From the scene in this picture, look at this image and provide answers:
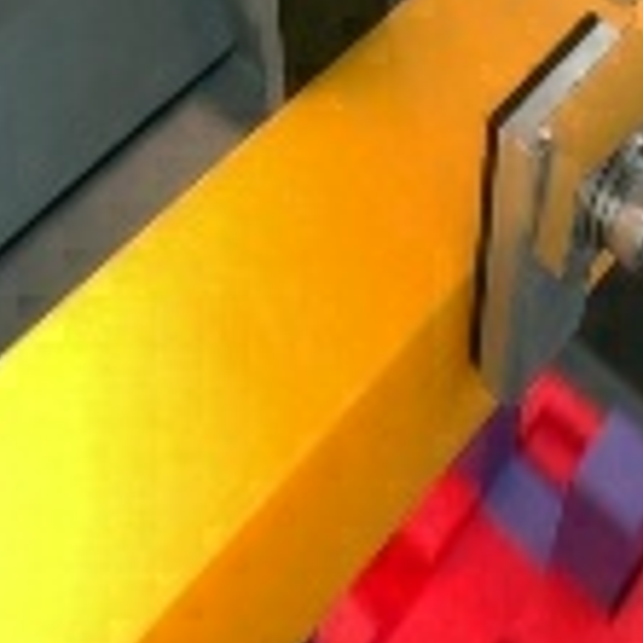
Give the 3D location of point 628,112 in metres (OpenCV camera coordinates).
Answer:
(0.041, -0.021, 0.120)

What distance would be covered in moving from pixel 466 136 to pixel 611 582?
247 millimetres

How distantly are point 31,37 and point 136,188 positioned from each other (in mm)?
90

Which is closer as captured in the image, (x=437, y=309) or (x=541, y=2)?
(x=437, y=309)

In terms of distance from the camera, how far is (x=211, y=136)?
23.79 inches

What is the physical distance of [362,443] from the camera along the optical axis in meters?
0.133

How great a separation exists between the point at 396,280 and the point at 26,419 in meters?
0.056

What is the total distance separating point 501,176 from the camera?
0.124 metres

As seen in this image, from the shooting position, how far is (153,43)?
61.1cm

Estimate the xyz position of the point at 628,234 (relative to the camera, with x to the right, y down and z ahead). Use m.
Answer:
(0.040, -0.008, 0.116)

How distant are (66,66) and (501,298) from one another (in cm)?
50.1

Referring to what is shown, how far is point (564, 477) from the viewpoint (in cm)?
42.0

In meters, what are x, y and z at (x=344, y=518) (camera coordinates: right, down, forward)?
(0.004, 0.023, 0.139)

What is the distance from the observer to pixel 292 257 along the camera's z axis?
0.142 meters

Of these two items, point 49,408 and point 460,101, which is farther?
point 460,101

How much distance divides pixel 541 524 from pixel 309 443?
30.8cm

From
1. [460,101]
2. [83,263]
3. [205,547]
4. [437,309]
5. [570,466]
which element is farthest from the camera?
[83,263]

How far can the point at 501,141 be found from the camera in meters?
0.121

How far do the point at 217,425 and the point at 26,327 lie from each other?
0.439 m

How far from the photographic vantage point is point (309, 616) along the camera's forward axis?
14.3 cm

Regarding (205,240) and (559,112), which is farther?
(205,240)

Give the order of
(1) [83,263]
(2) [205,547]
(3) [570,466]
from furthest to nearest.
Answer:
(1) [83,263], (3) [570,466], (2) [205,547]

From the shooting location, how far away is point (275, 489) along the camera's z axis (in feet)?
0.394
